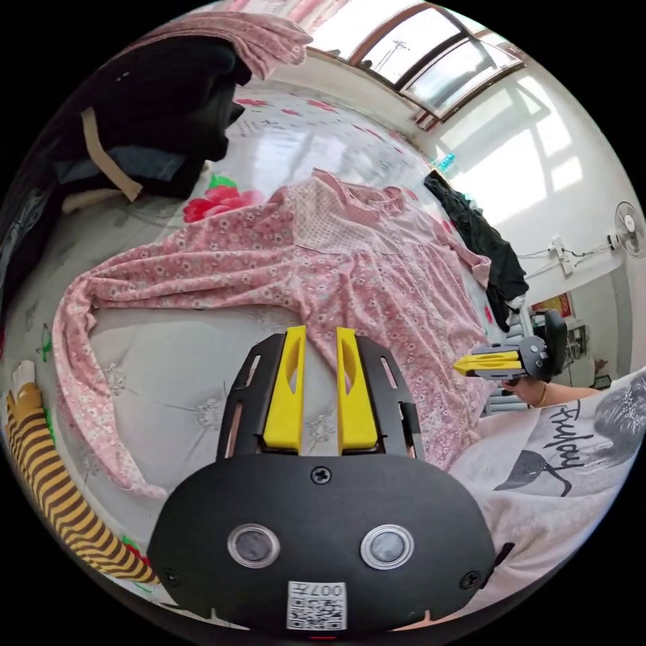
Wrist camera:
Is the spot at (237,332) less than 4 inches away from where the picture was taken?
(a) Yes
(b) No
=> b
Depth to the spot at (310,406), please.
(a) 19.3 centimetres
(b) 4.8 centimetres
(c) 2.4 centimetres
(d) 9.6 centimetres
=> a
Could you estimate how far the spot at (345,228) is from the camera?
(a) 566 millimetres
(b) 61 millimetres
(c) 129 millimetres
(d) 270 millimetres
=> d
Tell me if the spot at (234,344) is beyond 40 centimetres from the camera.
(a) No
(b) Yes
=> a
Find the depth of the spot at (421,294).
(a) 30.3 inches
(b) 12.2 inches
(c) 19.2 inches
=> b
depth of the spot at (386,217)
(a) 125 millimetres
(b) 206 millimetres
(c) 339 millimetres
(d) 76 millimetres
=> c
